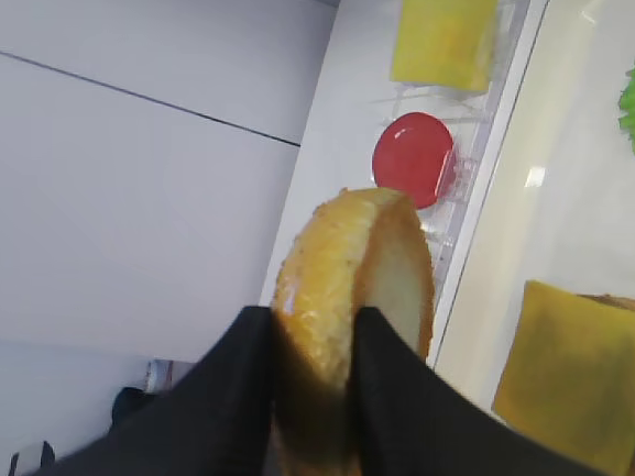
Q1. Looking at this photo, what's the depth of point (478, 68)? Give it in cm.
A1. 47 cm.

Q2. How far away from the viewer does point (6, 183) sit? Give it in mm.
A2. 776 mm.

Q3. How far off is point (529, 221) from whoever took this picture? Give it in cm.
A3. 39 cm.

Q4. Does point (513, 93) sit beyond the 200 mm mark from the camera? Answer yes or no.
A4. Yes.

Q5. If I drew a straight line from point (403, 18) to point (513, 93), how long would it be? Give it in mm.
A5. 120 mm.

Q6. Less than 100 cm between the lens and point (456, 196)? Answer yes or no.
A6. Yes.

